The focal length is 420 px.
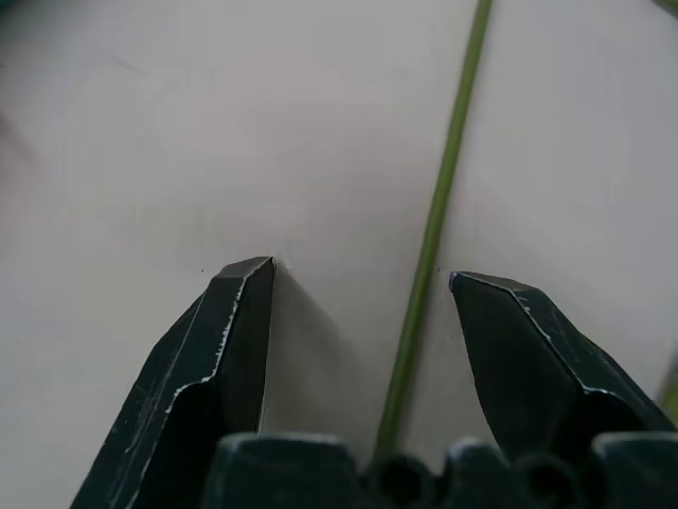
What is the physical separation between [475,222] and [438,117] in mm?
33

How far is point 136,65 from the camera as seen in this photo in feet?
0.40

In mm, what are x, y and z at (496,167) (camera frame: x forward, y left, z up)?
(116, -45, 24)

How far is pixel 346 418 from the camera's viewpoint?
0.10 metres

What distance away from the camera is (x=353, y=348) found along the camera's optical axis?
3.93 inches

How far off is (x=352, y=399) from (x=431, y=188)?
0.06 metres

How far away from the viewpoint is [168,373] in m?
0.06

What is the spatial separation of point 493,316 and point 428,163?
50mm

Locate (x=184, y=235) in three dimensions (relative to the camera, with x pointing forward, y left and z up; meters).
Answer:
(0.106, 0.038, 0.004)

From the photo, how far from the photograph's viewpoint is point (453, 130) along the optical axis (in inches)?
4.66

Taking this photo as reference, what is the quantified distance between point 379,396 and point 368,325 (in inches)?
0.66

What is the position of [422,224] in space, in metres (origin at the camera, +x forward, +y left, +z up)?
(0.109, -0.023, 0.008)

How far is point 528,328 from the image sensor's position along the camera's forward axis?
0.228 ft

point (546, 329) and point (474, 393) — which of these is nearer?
point (546, 329)

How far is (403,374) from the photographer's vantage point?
0.326ft

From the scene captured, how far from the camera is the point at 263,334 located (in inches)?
3.22

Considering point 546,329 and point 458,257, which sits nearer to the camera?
point 546,329

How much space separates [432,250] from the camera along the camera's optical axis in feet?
0.35

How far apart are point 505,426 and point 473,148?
7.4 cm

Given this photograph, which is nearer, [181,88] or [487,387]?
[487,387]

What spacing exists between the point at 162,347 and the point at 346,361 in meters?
0.05
